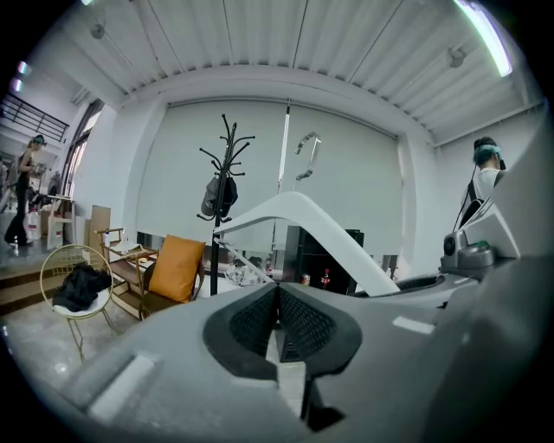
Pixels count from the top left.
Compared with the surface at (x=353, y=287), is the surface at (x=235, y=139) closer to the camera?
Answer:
no
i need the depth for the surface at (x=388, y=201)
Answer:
1.43 metres
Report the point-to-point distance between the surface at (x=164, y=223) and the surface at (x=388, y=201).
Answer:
2.79 metres
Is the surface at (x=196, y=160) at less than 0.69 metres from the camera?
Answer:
no
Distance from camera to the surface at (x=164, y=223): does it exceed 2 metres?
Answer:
no
